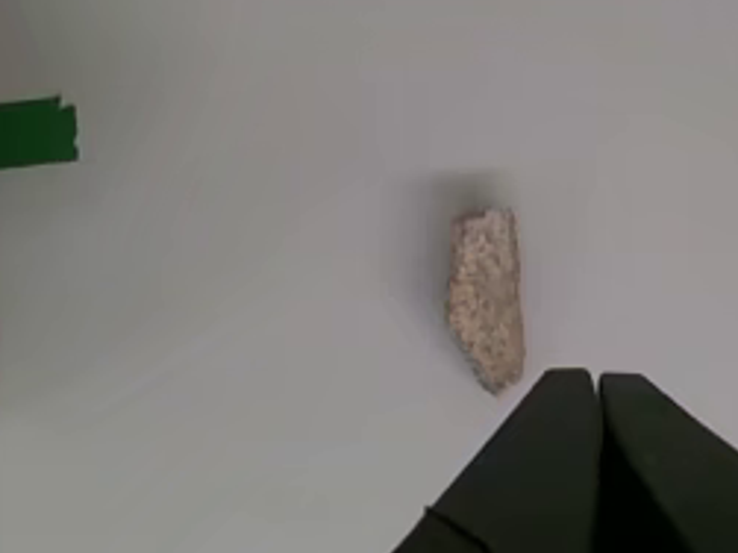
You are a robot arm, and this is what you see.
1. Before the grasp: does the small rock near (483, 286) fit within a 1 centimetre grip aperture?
No.
